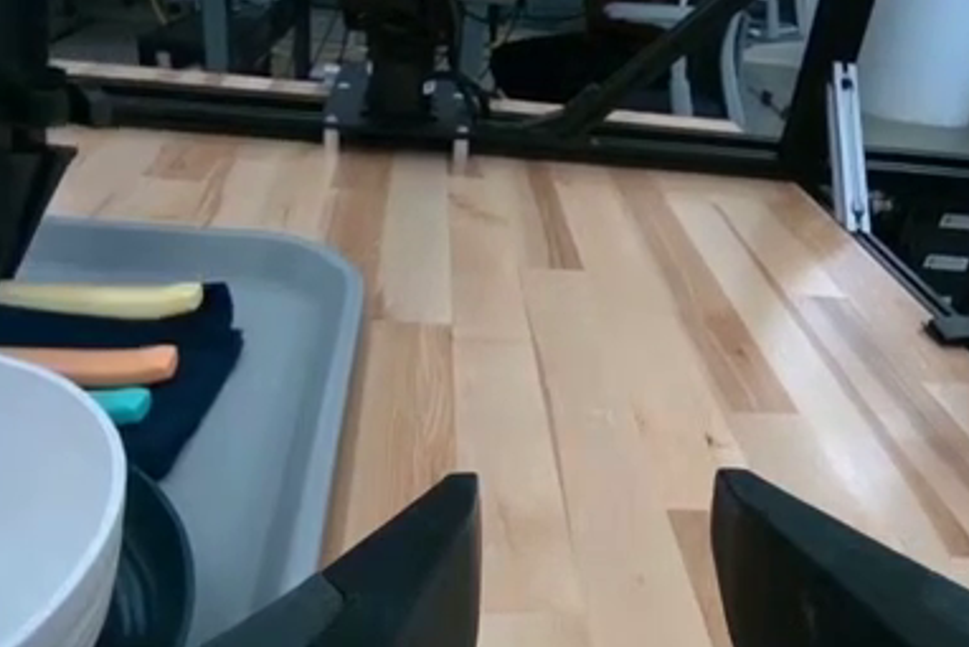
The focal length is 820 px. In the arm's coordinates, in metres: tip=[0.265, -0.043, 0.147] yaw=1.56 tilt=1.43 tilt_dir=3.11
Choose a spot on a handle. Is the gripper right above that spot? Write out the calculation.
Handle: pixel (95, 300)
Going straight down, the gripper lands: below the picture
Offset right in the picture ≈ -0.206 m
Offset up in the picture ≈ 0.272 m
Picture right, in the arm's axes = (cos(yaw), sin(yaw)) = (cos(1.56), sin(1.56)) = (0.011, 1.000)
Picture up, in the arm's axes = (-sin(yaw), cos(yaw)) = (-1.000, 0.011)
Move = offset right × picture right + offset up × picture up = -0.206 × (0.011, 1.000) + 0.272 × (-1.000, 0.011) = (-0.274, -0.203) m
Goal = tip + move = (0.265, -0.043) + (-0.274, -0.203) = (-0.009, -0.246) m
Distance to move = √((-0.274)² + (-0.203)²) = 0.341 m
Lined up (within 0.02 m)? 0.341 ≥ 0.02, so no
